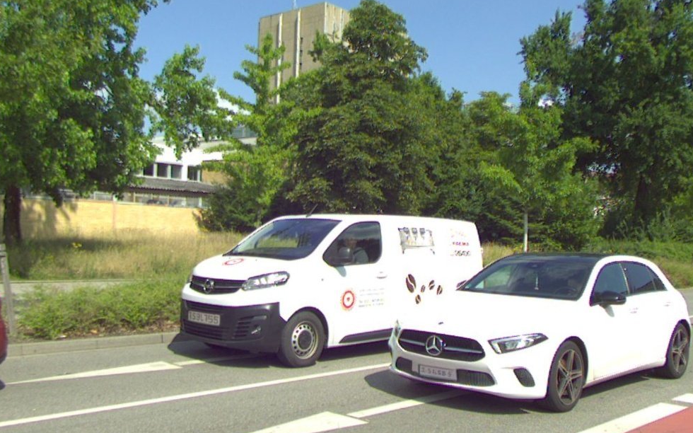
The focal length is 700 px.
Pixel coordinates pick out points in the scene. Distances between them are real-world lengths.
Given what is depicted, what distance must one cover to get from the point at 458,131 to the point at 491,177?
2719 cm

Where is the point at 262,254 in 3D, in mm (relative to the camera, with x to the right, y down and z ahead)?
(-1084, 464, 8903)

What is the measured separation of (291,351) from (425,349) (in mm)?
2012

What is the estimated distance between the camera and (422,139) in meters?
32.1

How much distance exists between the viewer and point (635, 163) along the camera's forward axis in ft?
153

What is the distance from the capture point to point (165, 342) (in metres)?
9.74

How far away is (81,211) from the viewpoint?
30894 mm

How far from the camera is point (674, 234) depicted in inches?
1785

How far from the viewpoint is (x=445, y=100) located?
1614 inches

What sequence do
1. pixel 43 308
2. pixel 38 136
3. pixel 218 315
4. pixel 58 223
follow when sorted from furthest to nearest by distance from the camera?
1. pixel 58 223
2. pixel 38 136
3. pixel 43 308
4. pixel 218 315

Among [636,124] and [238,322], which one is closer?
[238,322]

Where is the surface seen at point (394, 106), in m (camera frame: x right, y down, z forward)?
(1.93, -4.40, 29.73)

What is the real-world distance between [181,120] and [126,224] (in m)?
12.6

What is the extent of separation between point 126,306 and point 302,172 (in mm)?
21681

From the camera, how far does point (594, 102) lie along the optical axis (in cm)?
4662

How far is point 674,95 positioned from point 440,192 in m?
15.2

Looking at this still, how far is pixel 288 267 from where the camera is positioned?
8264mm

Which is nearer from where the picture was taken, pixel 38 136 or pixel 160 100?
pixel 38 136

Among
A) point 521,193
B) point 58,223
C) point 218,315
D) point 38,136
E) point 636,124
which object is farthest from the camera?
point 636,124

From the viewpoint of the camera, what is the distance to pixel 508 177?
1834 centimetres

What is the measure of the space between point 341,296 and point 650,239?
38.0m

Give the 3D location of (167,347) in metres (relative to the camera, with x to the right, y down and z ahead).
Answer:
(-2.44, 1.71, 9.34)

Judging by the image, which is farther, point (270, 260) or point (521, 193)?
point (521, 193)
